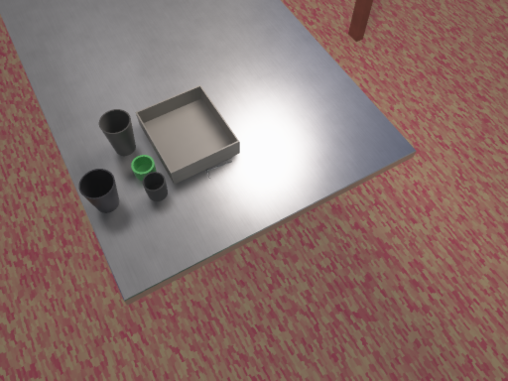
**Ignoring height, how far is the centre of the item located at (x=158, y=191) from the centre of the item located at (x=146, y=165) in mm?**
66 millimeters

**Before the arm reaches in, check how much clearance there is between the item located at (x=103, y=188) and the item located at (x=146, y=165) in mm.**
54 millimeters

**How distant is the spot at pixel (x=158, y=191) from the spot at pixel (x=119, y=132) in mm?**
155 millimeters

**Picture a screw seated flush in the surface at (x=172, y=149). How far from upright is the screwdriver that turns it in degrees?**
0 degrees

